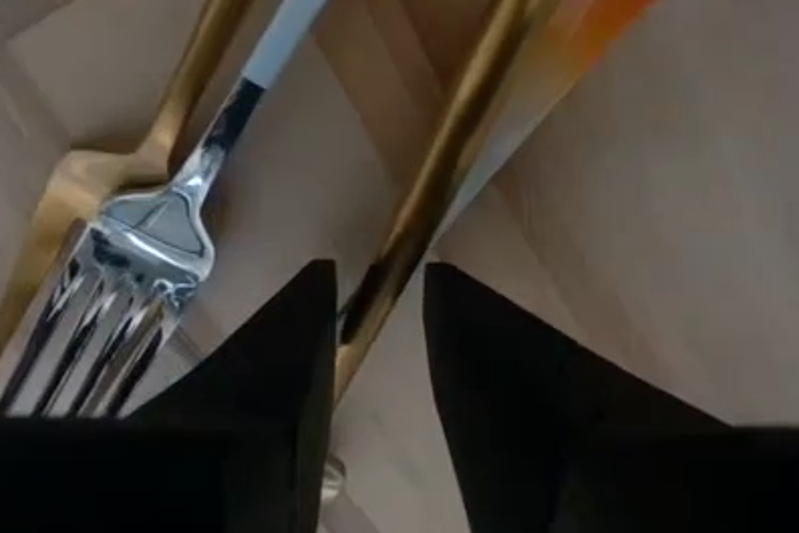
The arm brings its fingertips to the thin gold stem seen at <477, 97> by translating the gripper 0.01 m to the right, 0.04 m up and 0.01 m back.
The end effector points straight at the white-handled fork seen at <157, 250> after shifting 0.04 m to the left and 0.01 m up.
